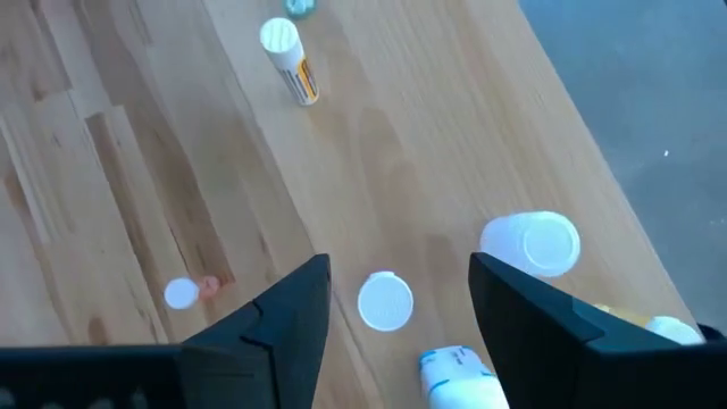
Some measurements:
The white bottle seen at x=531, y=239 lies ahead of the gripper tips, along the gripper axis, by 6 cm.
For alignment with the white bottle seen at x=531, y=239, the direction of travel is right.
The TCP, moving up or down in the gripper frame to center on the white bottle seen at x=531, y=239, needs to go 2 cm down.
